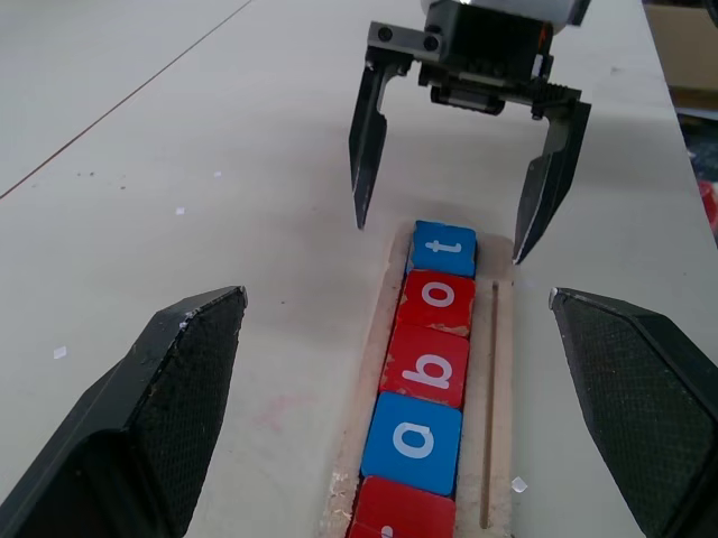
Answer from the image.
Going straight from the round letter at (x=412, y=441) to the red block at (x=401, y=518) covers 0.025 metres.
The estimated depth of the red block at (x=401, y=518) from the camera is 0.138 metres.
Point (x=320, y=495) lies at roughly 0.152 metres from the camera.
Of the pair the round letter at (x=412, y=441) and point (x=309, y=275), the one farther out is point (x=309, y=275).
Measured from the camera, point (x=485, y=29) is 0.165 metres away.
